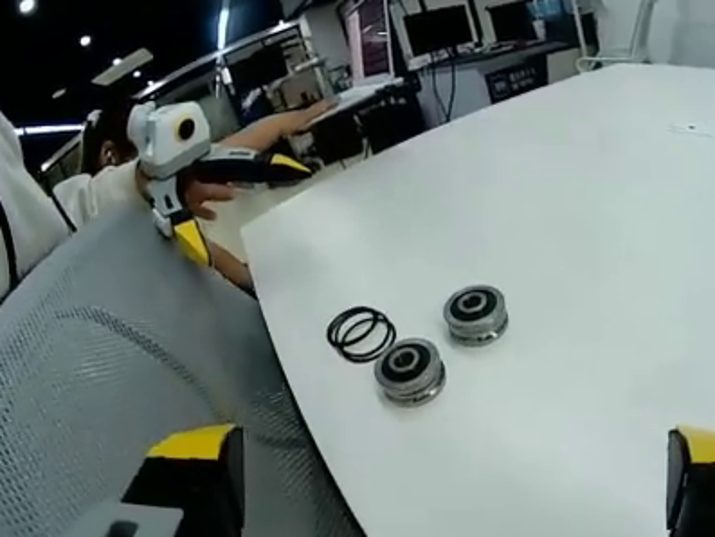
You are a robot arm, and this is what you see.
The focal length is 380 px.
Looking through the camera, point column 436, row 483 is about 16.8 centimetres away.
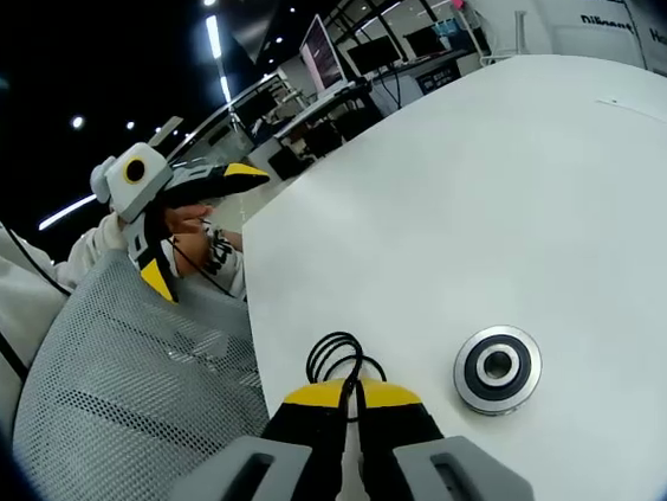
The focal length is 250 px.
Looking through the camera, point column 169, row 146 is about 447.7 centimetres away.
